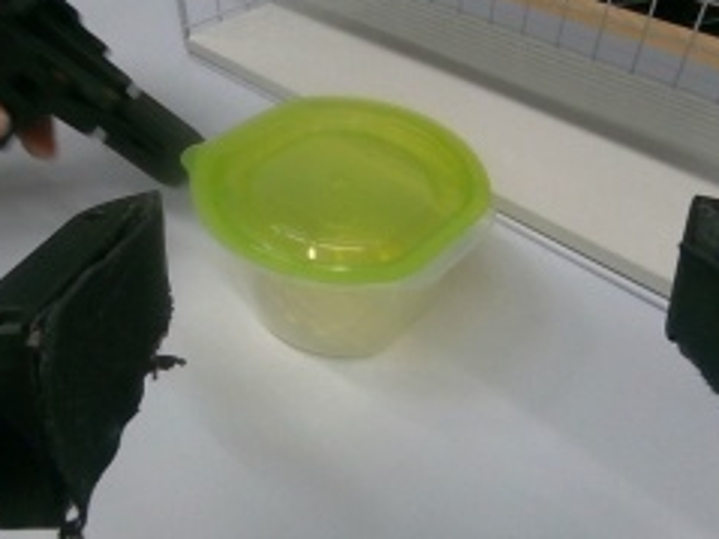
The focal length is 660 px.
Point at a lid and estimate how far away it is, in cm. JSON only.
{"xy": [338, 188], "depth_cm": 24.4}
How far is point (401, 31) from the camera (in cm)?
43.3
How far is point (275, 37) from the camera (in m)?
0.427
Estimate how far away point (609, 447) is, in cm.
22.6
